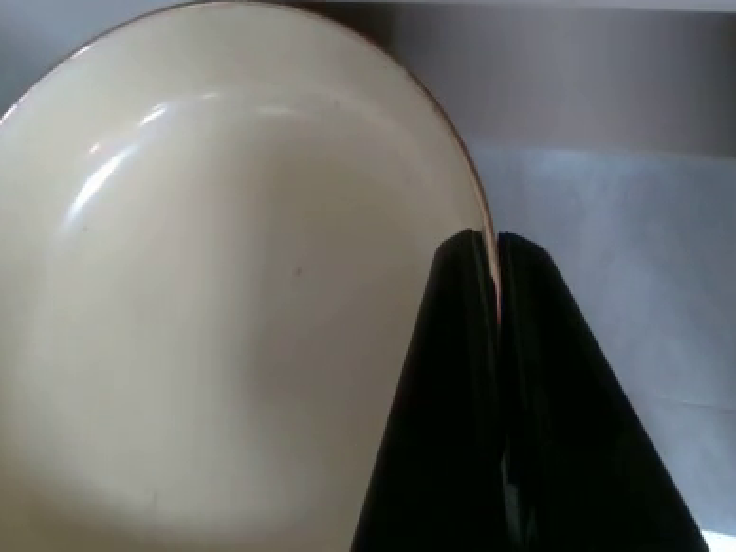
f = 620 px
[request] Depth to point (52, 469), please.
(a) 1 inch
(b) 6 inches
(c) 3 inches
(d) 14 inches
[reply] (b)
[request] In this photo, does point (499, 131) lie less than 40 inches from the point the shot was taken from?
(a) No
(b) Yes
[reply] (b)
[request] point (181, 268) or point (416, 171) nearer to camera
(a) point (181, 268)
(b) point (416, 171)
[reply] (b)
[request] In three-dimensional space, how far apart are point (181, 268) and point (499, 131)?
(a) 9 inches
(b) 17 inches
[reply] (b)
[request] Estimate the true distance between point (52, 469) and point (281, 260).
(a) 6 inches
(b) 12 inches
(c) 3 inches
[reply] (c)
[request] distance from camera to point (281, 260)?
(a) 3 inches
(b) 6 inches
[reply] (b)
